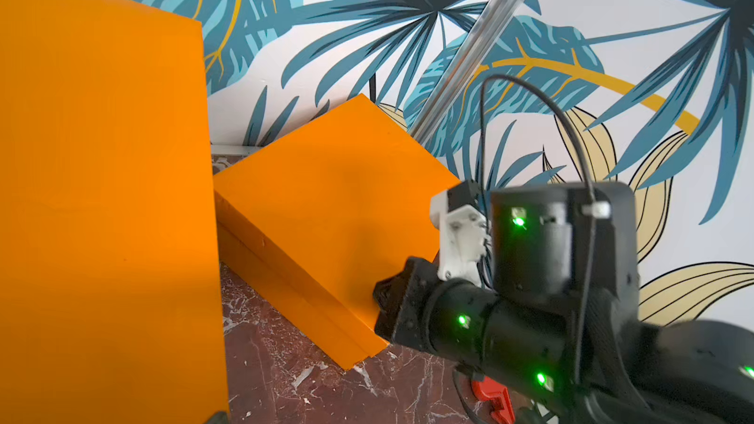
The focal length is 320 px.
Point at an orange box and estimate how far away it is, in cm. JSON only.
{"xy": [323, 203], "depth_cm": 38.5}
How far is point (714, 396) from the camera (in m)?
0.126
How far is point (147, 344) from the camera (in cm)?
13.7
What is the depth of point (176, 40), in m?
0.238
